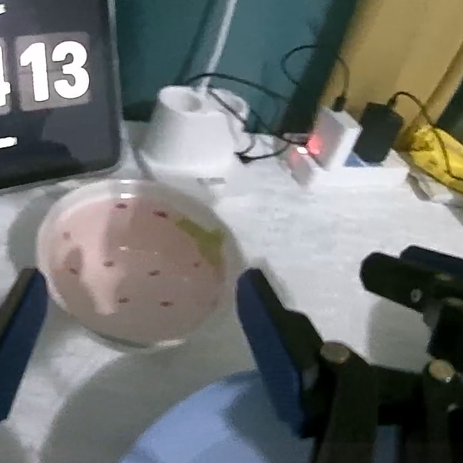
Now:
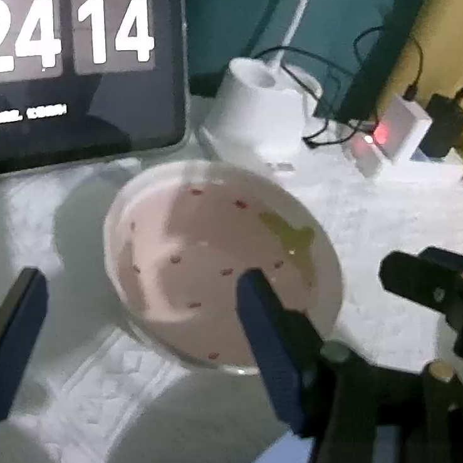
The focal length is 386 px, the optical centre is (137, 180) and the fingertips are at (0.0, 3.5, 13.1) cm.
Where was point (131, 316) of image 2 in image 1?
[67, 310]
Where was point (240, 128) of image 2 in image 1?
[171, 148]
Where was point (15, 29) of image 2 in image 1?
out of view
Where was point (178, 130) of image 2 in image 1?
[114, 153]
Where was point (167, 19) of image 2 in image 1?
[100, 58]
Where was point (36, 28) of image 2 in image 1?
out of view
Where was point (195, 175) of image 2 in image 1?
[121, 191]
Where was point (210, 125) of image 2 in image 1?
[146, 147]
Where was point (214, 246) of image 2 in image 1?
[140, 251]
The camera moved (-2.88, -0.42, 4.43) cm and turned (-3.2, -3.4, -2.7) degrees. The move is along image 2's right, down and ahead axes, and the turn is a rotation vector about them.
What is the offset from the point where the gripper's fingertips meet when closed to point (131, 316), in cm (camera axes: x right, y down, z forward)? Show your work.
In image 1: (67, 310)
Lens distortion: too large to triangulate
Depth by eye ≈ 14.2 cm
Right of the camera ≈ -0.3 cm
Down from the camera ≈ 5.2 cm
Offset = (right, down, depth) - fingertips = (-0.3, 5.2, 14.2) - (0.0, 3.5, 13.1) = (-0.3, 1.7, 1.1) cm
Between the fingers? no
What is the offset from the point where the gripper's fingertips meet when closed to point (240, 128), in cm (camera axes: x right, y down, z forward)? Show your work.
In image 1: (171, 148)
Lens distortion: too large to triangulate
Depth by eye ≈ 29.7 cm
Right of the camera ≈ 8.1 cm
Down from the camera ≈ -4.2 cm
Offset = (right, down, depth) - fingertips = (8.1, -4.2, 29.7) - (0.0, 3.5, 13.1) = (8.1, -7.7, 16.6) cm
Between the fingers? no
